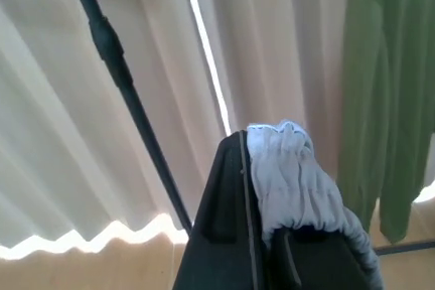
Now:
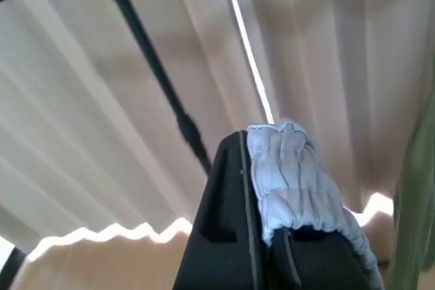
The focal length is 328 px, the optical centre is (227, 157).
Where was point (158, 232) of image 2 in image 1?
[88, 239]
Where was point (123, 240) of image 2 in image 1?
[43, 255]
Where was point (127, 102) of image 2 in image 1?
[47, 66]
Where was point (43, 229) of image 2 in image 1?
out of view
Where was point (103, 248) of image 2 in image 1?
[15, 266]
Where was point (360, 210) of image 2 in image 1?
hidden
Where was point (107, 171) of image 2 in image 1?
[22, 162]
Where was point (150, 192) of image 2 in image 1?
[77, 190]
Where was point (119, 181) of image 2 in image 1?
[38, 175]
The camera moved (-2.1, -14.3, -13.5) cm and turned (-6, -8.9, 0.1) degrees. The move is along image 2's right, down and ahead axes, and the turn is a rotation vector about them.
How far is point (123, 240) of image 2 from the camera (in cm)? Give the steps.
In image 1: (43, 255)
Lens distortion: small
Without the rotation = (43, 255) rotated by (6, 8.9, -0.1) degrees = (109, 213)
Shift in y = 213 - 240 = -27 px
Pixels from centre = 213 - 157 = 56 px
Depth = (focal length * move down - pixels from centre * move ahead) / shift = (328 * (-14.3) - 56 * (-13.5)) / (-27) = (-4690.4 - (-756)) / (-27) = -3934.4 / (-27) = 145.7 cm
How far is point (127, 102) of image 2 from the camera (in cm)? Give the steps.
In image 1: (47, 66)
Lens distortion: small
Without the rotation = (47, 66) rotated by (6, 8.9, -0.1) degrees = (104, 36)
Shift in y = 36 - 102 = -66 px
Pixels from centre = 36 - 157 = -121 px
Depth = (focal length * move down - pixels from centre * move ahead) / shift = (328 * (-14.3) - (-121) * (-13.5)) / (-66) = (-4690.4 - 1633.5) / (-66) = -6323.9 / (-66) = 95.8 cm
